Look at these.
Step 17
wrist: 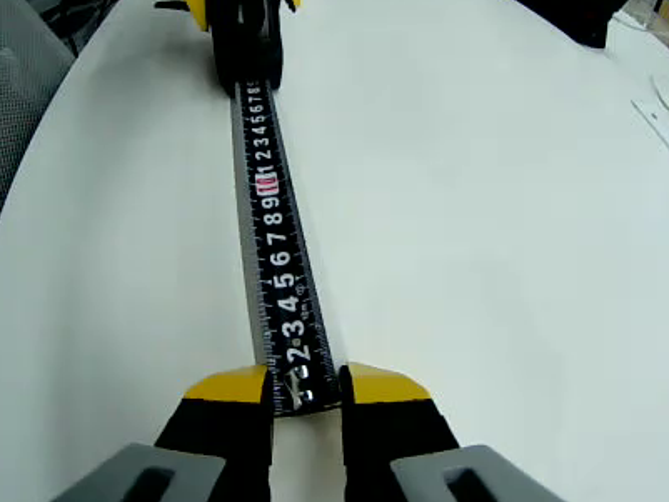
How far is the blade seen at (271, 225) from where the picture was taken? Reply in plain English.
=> Somewhere near 152 mm.
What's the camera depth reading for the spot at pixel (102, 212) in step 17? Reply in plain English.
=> The camera is 158 mm from the spot at pixel (102, 212) in step 17.
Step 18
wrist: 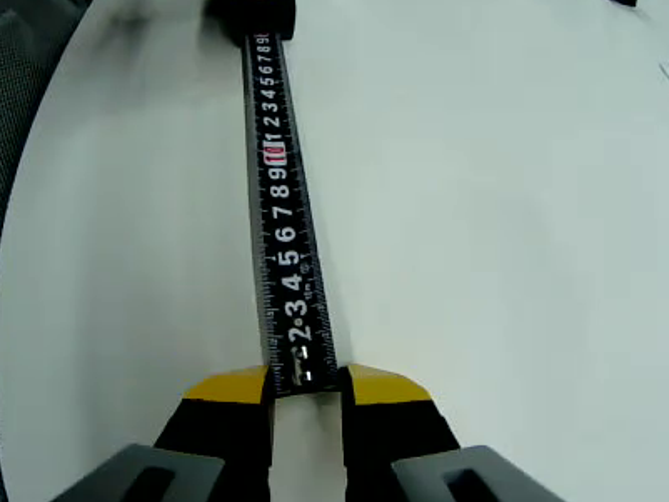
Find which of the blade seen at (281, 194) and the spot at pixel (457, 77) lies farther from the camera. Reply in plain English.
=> That's the spot at pixel (457, 77).
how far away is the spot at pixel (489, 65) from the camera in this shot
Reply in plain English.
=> 187 mm.
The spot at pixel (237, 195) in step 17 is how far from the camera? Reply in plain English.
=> It's 167 mm away.
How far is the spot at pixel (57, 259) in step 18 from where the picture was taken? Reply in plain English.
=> 141 mm, roughly.
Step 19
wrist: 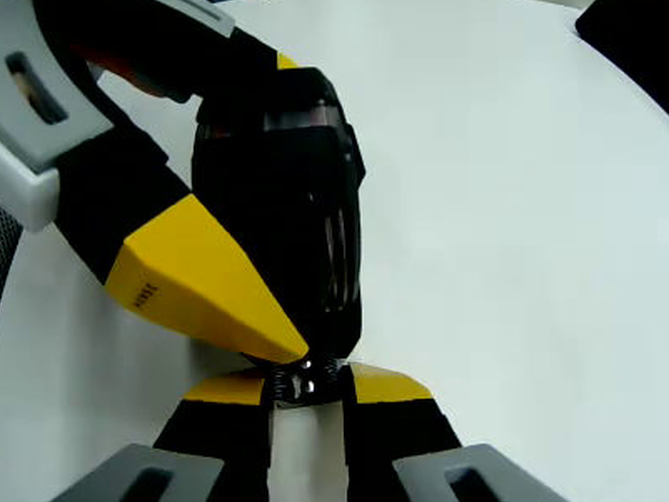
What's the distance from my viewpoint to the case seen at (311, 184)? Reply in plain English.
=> The camera is 76 mm from the case seen at (311, 184).
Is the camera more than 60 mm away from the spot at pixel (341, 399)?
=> Yes
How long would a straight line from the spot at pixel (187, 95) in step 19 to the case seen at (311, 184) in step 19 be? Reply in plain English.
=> Around 82 mm.
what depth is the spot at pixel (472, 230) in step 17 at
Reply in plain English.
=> Somewhere near 167 mm.
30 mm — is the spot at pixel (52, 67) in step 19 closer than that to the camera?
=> No
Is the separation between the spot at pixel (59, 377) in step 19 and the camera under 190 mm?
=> Yes
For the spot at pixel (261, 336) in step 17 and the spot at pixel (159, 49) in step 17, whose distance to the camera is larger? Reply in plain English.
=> The spot at pixel (159, 49) in step 17 is farther.
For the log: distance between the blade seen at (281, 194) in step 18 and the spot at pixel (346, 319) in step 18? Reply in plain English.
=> I get 56 mm.
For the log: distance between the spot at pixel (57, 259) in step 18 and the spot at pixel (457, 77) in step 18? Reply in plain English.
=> Straight line: 244 mm.
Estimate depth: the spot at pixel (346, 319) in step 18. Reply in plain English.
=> I'd estimate 138 mm.
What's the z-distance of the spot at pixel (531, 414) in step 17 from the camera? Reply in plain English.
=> It's about 123 mm away.
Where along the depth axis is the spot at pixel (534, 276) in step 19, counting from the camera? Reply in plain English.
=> I'd estimate 148 mm.
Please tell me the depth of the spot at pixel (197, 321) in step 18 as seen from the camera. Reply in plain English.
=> That's 136 mm.
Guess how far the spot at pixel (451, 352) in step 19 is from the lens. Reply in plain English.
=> About 132 mm.
